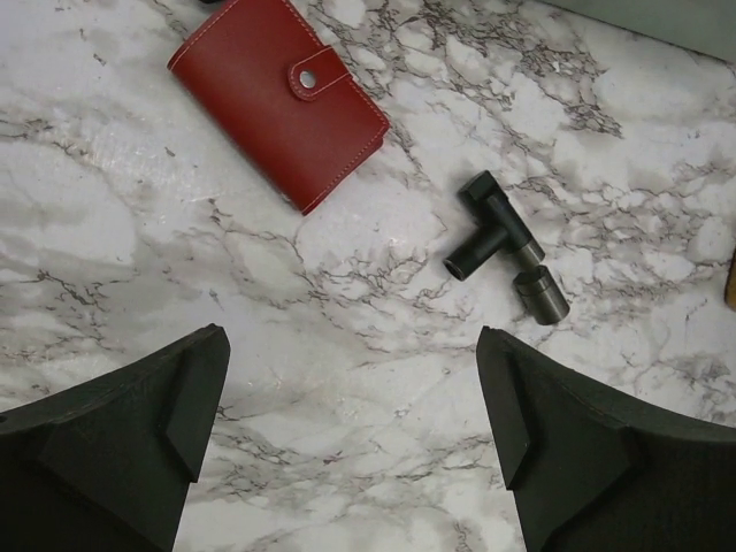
Measure how far the red card holder located at (280, 91) is from the gripper's fingertips. Report lengths in centimetres. Round it. Spell it out.
sixteen centimetres
In this wrist-cam shot, is the black T-shaped fitting located at (501, 230) right of the fingers?
yes
How far is the dark cylinder located at (537, 290) from where the fingertips are, in centimetres? Round it. Spell it out.
twenty-three centimetres
